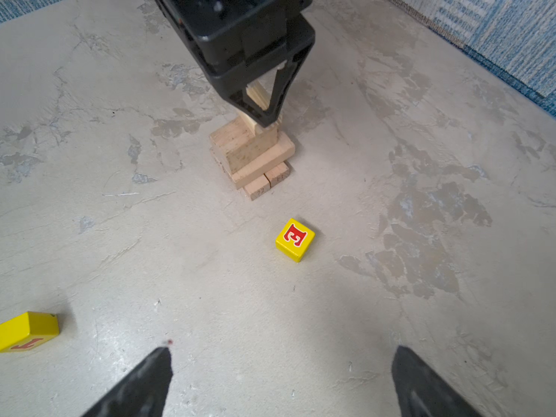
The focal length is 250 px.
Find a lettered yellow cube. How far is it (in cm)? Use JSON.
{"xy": [25, 332], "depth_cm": 20.1}
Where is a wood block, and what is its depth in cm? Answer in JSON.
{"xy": [255, 188], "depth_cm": 26.7}
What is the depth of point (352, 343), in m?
0.228
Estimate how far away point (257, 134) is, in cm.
23.6
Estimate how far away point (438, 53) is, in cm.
36.9
